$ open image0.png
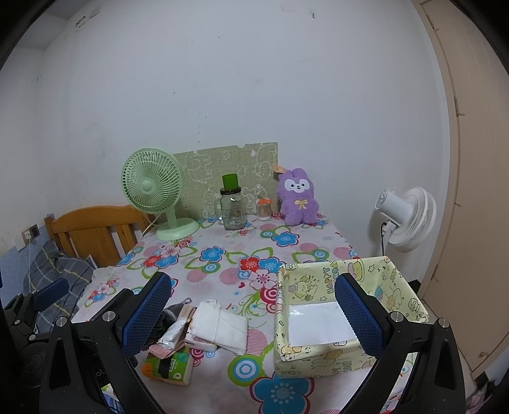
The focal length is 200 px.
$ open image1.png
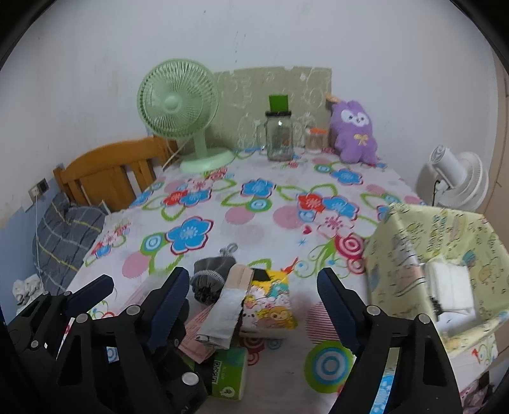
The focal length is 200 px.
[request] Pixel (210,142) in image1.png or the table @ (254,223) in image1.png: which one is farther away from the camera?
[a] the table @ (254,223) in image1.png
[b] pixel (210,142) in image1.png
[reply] [b]
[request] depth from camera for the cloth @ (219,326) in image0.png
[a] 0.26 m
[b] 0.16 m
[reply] [a]
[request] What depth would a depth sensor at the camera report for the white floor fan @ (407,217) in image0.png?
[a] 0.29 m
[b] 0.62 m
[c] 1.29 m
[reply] [b]
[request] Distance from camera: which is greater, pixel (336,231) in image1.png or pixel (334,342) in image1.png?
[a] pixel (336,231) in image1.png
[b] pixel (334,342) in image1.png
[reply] [a]
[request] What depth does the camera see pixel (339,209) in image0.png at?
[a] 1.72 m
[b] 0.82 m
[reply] [b]
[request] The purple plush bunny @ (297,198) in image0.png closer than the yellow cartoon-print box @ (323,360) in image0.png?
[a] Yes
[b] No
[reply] [b]
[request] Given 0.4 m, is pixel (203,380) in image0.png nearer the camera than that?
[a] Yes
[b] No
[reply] [a]
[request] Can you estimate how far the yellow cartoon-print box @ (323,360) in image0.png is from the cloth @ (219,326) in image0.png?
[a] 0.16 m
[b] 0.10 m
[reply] [a]
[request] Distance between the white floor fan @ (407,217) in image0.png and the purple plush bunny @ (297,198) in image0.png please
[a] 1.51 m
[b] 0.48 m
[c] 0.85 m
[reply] [b]
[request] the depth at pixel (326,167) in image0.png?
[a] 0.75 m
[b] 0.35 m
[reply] [a]
